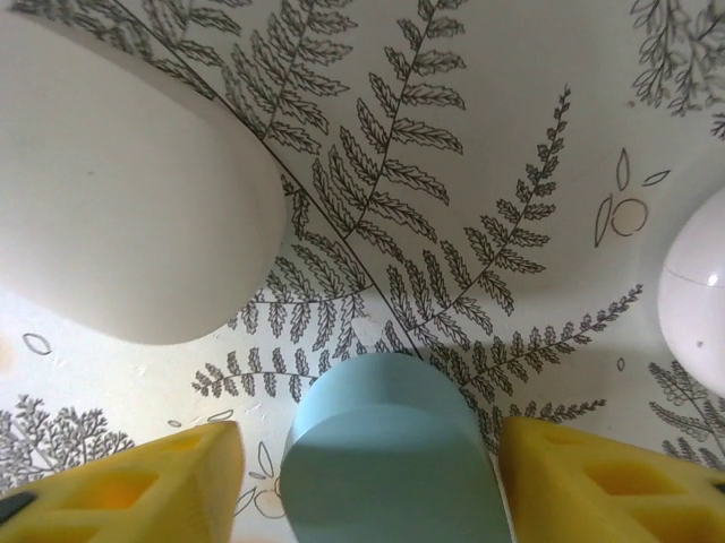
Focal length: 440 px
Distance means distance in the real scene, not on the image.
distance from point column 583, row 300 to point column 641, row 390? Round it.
3 centimetres
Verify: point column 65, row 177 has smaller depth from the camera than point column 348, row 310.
yes
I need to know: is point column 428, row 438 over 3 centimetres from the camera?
yes
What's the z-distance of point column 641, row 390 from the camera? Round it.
10 centimetres
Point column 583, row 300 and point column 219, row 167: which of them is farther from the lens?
point column 583, row 300
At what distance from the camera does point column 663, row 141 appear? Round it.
8 centimetres
